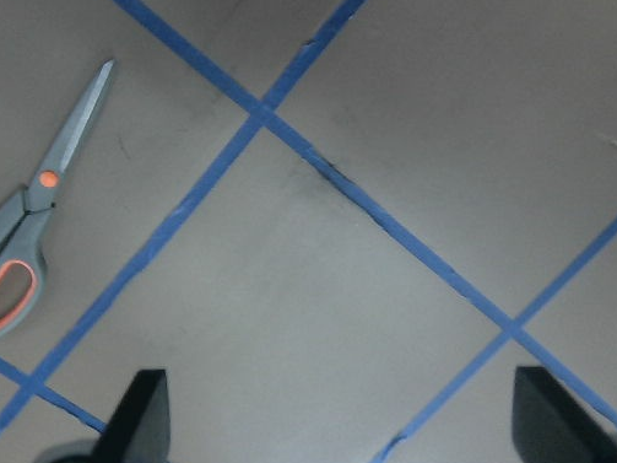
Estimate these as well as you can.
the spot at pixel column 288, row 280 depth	37.2 cm
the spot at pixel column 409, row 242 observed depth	37.3 cm
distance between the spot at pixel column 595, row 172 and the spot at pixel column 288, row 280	21.4 cm
